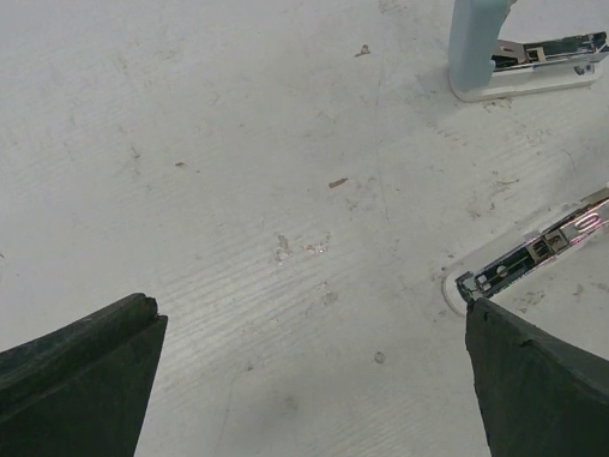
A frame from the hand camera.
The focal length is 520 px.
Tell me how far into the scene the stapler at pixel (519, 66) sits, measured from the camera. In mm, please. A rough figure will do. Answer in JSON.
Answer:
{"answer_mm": 320}
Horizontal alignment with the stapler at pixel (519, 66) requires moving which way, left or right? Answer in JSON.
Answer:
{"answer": "right"}
